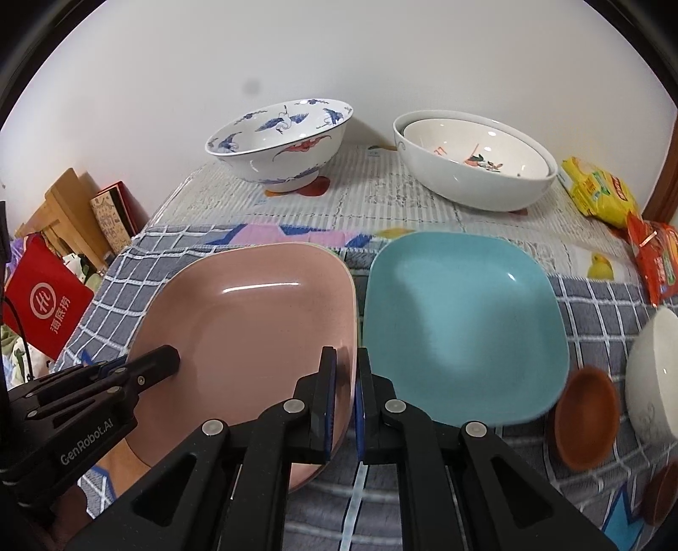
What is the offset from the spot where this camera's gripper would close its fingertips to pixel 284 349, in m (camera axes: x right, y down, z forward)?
(-0.036, -0.002, 0.017)

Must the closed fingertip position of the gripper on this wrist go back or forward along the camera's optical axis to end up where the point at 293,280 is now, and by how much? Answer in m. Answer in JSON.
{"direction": "forward", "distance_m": 0.036}

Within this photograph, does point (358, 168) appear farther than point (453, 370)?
Yes

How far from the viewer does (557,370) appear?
121mm

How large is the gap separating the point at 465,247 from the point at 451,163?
0.238 feet

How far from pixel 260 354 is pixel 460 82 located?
40.5cm

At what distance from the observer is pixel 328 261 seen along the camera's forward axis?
0.144 meters

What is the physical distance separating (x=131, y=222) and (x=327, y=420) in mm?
734

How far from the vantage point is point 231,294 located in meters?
0.177

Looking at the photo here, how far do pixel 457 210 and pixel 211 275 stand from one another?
24.4 cm

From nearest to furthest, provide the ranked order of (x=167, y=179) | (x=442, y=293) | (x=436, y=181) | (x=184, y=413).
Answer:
(x=184, y=413), (x=442, y=293), (x=436, y=181), (x=167, y=179)

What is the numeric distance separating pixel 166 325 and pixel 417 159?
25.3cm

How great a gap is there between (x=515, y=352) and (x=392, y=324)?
0.096 m

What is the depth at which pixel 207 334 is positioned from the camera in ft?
0.535

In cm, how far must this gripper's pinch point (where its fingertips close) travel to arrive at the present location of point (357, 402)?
4.7

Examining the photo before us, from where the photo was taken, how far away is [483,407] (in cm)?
13.8

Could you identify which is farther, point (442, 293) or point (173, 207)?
point (173, 207)

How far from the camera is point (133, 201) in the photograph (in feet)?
1.595

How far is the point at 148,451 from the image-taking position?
99 mm

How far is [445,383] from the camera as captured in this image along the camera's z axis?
0.151m

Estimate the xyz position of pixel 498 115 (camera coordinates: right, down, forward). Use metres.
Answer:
(0.230, -0.259, 0.273)

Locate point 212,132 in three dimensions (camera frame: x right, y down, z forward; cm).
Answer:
(-23.3, -27.7, 35.8)

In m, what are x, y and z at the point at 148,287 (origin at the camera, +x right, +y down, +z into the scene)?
(-0.201, -0.002, 0.214)

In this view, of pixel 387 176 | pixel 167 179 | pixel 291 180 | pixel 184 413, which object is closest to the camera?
pixel 184 413

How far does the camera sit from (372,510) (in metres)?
0.100

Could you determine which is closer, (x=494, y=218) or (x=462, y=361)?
(x=462, y=361)

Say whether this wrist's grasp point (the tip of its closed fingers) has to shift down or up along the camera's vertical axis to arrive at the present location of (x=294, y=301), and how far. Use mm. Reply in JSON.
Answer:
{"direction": "up", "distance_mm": 29}
